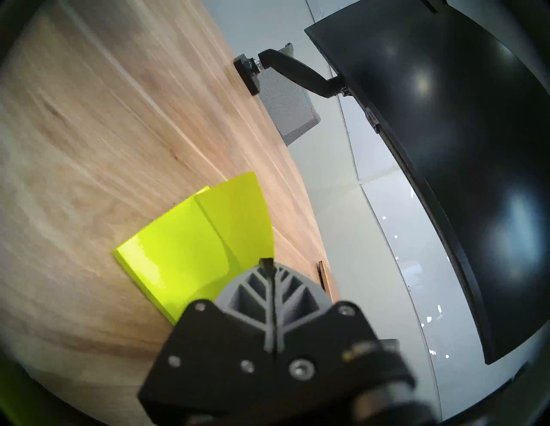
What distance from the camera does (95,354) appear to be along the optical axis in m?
0.06

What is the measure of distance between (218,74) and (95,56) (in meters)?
0.27

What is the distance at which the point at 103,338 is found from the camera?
6.7 cm

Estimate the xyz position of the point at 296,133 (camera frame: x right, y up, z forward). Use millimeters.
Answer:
(141, 436, 1207)

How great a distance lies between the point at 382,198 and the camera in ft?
8.93

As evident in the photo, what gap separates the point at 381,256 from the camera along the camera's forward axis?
7.680 feet

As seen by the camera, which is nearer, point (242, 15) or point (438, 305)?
point (242, 15)

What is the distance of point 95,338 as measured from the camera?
64mm

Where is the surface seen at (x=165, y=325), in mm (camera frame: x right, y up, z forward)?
(-54, -59, 96)

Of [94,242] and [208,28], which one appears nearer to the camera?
[94,242]

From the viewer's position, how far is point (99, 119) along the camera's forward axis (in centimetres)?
9.9

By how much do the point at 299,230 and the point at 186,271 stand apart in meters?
0.36

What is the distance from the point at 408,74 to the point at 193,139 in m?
0.40

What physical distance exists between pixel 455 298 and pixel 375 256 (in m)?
0.94

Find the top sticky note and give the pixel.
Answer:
[237, 214]

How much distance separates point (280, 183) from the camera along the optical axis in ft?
1.50

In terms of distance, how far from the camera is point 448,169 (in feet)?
0.85

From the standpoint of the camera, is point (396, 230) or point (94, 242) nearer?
point (94, 242)
